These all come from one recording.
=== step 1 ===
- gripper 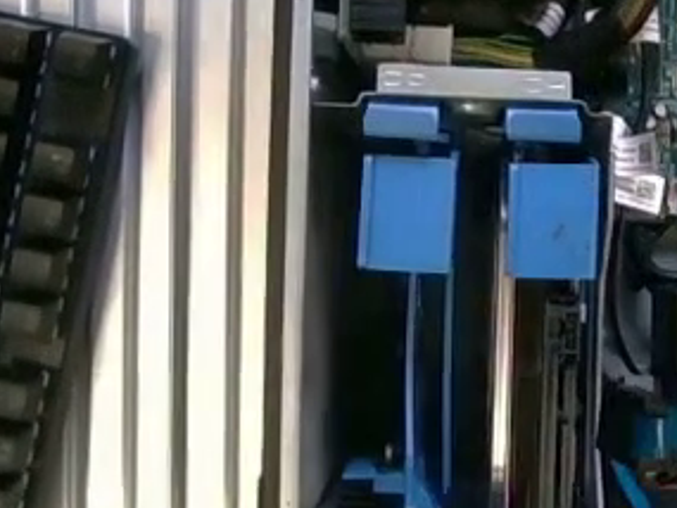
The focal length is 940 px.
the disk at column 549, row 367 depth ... 8.6 inches
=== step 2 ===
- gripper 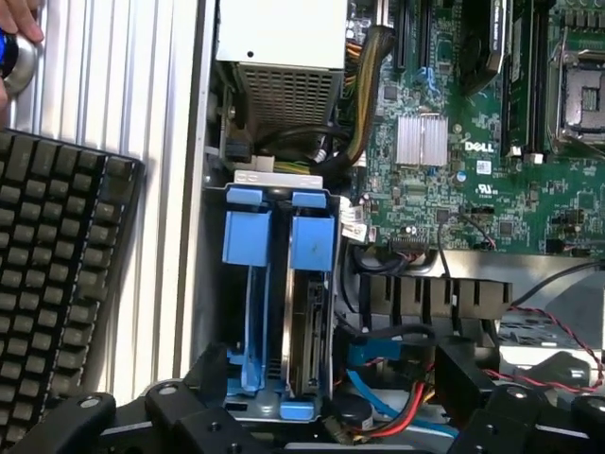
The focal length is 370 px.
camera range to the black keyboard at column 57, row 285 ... 12.3 inches
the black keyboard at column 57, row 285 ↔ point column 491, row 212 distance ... 14.8 inches
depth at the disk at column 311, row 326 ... 7.6 inches
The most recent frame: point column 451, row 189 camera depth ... 13.0 inches
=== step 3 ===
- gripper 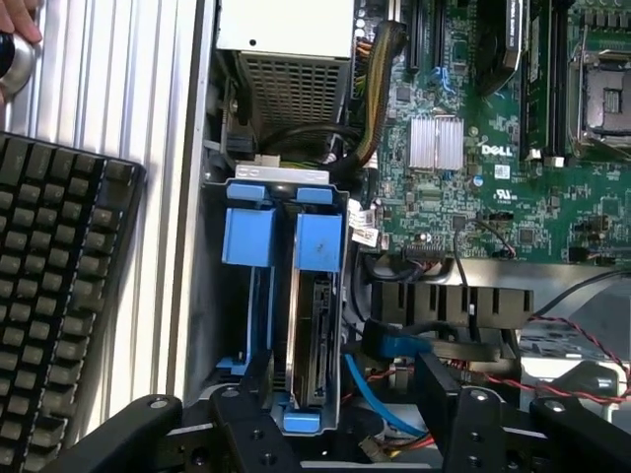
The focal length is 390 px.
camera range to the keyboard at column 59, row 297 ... 12.1 inches
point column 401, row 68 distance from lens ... 13.1 inches
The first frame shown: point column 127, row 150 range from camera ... 15.3 inches
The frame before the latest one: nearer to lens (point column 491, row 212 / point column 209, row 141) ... point column 209, row 141
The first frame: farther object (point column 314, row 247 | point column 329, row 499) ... point column 329, row 499
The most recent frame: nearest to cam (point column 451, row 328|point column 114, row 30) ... point column 451, row 328
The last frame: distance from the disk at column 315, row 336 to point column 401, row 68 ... 10.0 inches
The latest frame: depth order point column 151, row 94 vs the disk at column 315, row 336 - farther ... point column 151, row 94
